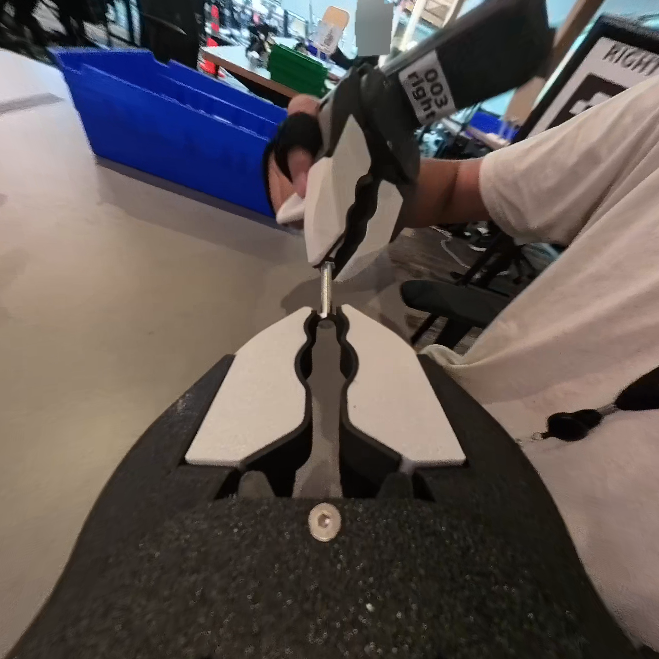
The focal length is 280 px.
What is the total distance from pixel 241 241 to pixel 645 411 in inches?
18.32

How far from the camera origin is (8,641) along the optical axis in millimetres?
117

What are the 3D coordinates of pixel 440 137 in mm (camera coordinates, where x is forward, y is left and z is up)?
(3349, -1345, 2322)

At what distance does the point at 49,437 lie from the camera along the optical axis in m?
0.17

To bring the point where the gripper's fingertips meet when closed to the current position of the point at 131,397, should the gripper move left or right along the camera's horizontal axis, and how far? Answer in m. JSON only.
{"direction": "left", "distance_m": 0.139}

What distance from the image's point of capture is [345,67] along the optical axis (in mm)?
2525

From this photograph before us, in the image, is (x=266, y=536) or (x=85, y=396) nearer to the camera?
(x=266, y=536)

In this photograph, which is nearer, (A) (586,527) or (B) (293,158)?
(B) (293,158)

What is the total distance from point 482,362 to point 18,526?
453 mm

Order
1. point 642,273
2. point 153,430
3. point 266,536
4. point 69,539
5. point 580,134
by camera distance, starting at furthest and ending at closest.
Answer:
point 580,134 → point 642,273 → point 69,539 → point 153,430 → point 266,536

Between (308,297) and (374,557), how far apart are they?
0.986 feet

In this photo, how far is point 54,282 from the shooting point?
9.26 inches

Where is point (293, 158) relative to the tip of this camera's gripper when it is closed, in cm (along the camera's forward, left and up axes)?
(2.1, 2.0, 9.2)

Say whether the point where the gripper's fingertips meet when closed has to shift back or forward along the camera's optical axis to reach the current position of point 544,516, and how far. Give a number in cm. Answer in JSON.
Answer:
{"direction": "back", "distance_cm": 9.0}

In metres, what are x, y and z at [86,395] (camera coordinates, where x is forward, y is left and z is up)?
(0.188, 0.165, -0.045)

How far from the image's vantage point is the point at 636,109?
0.906 feet

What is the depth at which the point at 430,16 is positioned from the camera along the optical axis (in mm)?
4609

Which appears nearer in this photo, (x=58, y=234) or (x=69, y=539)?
(x=69, y=539)

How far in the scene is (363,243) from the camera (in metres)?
0.16

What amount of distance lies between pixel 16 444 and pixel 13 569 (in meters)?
0.06

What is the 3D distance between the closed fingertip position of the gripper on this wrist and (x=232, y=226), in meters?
0.30

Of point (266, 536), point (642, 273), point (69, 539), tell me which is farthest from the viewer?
point (642, 273)

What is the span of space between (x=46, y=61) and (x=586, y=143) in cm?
361.5

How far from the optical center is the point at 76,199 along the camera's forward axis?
313 mm

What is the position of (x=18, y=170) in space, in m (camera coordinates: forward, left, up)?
(0.312, 0.352, 0.180)

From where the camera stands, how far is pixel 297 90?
139.8 centimetres

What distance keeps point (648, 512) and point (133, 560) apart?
389mm
